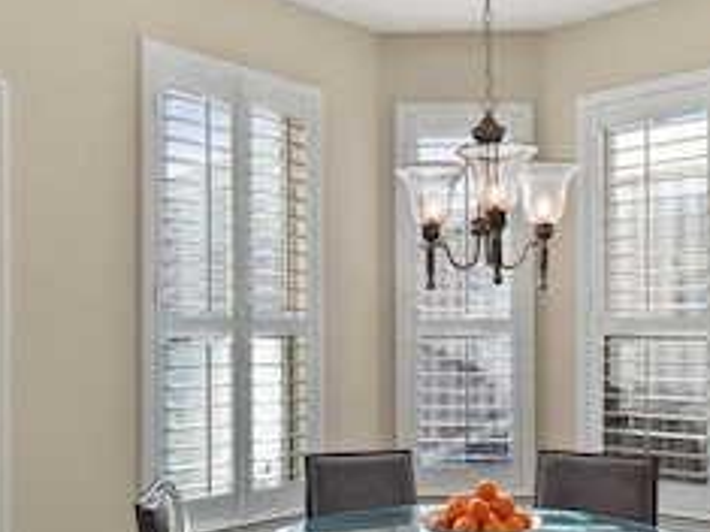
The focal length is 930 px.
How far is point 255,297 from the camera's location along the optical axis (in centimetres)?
385

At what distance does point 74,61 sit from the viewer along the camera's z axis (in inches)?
129

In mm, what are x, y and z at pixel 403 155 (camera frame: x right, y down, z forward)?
(225, -516, 4484)

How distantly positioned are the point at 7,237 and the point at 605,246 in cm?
259

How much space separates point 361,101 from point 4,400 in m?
2.26

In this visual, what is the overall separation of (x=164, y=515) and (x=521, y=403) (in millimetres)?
2321

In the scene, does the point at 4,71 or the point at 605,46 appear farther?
the point at 605,46

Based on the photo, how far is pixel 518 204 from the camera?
2702mm

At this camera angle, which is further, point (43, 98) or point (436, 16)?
point (436, 16)

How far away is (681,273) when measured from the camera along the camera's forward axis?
13.1 feet

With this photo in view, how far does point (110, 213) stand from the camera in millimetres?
3331

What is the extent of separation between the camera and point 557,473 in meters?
3.47

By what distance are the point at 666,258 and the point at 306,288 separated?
1556 mm

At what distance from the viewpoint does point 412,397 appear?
4.38 metres

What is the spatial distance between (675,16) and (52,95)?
261 centimetres

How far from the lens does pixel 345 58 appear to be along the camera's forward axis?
14.4 ft

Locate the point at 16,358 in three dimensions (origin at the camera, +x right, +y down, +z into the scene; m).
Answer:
(-1.12, 0.31, 3.01)

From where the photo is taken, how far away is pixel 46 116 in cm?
317

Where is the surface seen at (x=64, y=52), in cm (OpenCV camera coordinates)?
(-101, -73, 324)

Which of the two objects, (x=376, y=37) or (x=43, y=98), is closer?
(x=43, y=98)

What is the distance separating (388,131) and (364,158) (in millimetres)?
200
